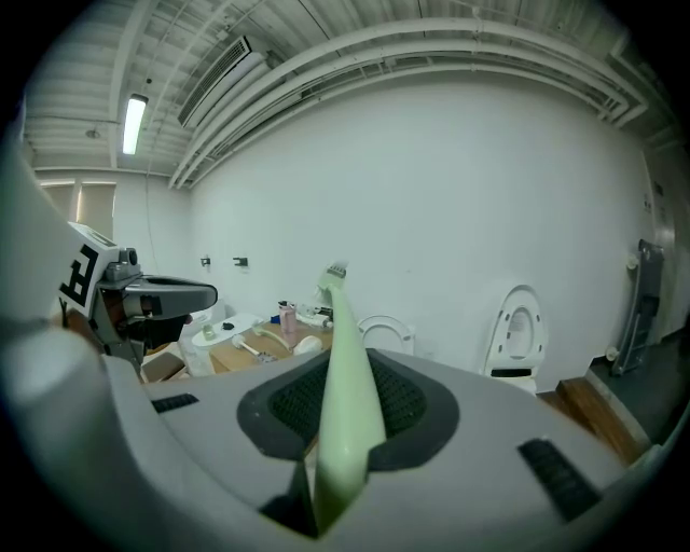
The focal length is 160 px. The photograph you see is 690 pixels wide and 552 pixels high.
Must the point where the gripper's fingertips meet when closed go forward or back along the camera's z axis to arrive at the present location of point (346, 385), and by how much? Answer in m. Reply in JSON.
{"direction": "back", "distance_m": 0.037}

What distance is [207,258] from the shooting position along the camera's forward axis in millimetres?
2274

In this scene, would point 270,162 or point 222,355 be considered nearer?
point 222,355

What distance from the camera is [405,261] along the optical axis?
3.448 ft

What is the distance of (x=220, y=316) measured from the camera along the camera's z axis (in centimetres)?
181.3

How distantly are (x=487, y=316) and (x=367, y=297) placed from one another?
0.851 meters

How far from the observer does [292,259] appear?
4.751 feet

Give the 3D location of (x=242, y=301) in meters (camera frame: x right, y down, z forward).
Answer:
(-1.398, 0.386, 1.899)

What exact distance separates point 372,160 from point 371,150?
0.282 feet

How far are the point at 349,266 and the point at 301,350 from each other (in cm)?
68.1

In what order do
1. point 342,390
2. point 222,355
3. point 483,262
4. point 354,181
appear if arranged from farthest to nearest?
point 354,181 > point 483,262 > point 222,355 > point 342,390

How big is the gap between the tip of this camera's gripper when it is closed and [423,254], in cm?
103.3

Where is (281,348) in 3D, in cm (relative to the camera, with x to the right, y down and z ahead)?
(-38.4, 44.3, 84.9)

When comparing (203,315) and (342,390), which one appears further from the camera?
(203,315)

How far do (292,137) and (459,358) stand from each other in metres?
2.434

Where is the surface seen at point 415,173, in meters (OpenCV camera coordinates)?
(0.448, -0.663, 0.948)

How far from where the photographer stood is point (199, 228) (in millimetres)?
2367

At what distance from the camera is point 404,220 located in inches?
40.27

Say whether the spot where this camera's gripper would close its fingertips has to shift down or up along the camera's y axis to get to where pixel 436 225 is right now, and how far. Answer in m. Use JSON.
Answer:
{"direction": "up", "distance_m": 0.347}

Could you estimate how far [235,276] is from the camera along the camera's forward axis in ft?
6.249

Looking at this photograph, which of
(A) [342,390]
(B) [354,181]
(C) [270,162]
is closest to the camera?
(A) [342,390]

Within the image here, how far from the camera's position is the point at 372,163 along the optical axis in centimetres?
105.7

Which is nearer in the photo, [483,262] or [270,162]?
[483,262]

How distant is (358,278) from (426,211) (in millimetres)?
660

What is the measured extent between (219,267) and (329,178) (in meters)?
2.137

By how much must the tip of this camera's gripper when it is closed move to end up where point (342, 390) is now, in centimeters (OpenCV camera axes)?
(0.4, 0.5, -3.8)

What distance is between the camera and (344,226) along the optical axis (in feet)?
3.957
